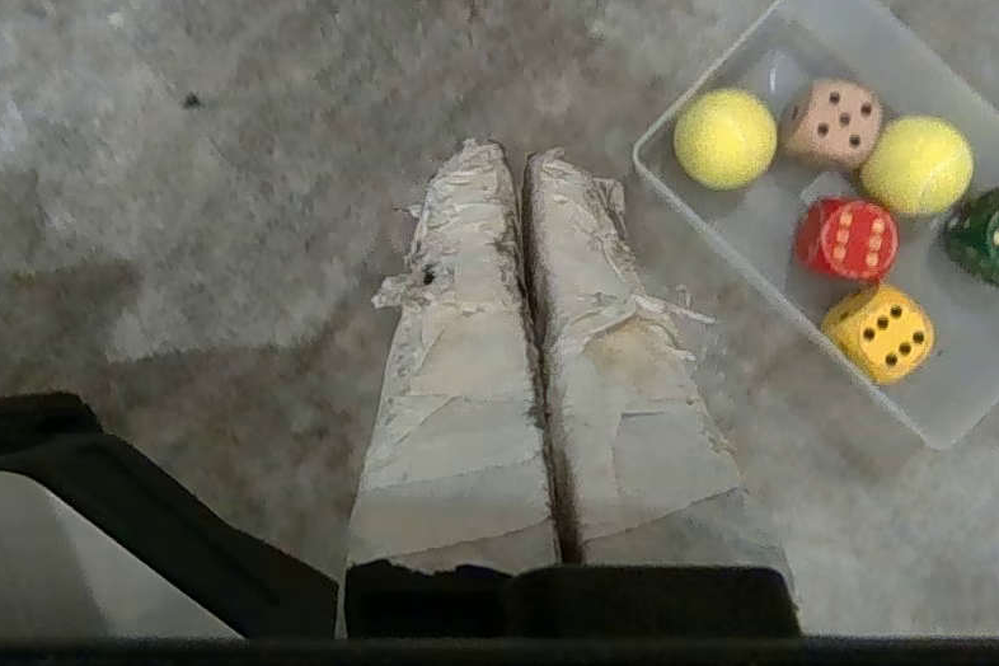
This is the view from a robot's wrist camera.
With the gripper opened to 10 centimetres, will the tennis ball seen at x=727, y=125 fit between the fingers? Yes.
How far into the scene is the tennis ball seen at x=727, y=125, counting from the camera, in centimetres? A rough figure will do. 51 centimetres.
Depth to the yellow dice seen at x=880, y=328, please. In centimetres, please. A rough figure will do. 51 centimetres.
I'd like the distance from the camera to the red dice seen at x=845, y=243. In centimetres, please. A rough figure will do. 52 centimetres.
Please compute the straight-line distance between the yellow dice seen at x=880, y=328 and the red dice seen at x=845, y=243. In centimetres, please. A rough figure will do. 6 centimetres.
